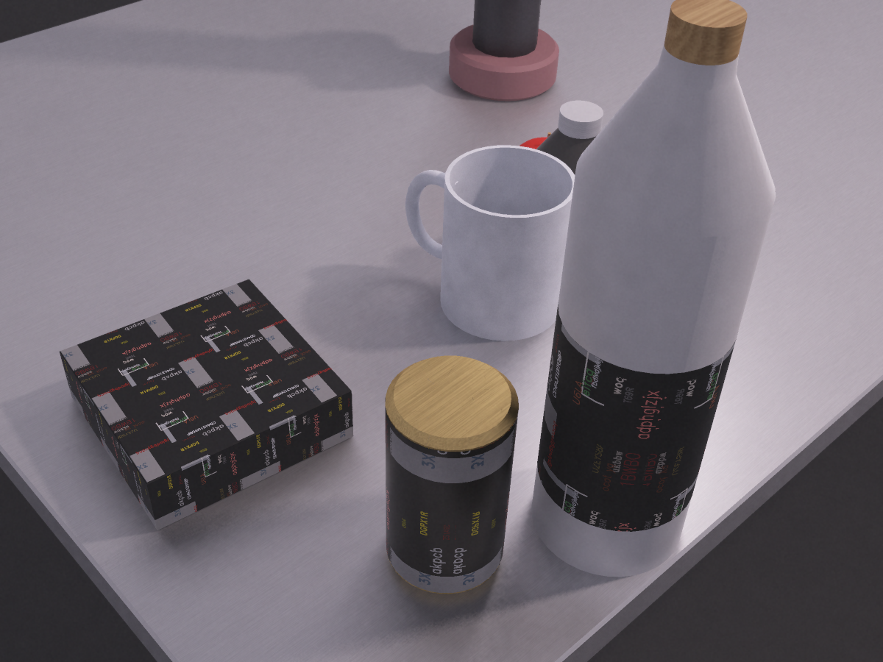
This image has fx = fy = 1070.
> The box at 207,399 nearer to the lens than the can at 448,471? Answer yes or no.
No
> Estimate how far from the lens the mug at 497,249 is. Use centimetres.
69.0
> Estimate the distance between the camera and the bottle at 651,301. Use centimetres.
46.5
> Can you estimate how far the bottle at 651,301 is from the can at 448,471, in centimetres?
12.8
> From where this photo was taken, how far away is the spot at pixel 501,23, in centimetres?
96.6
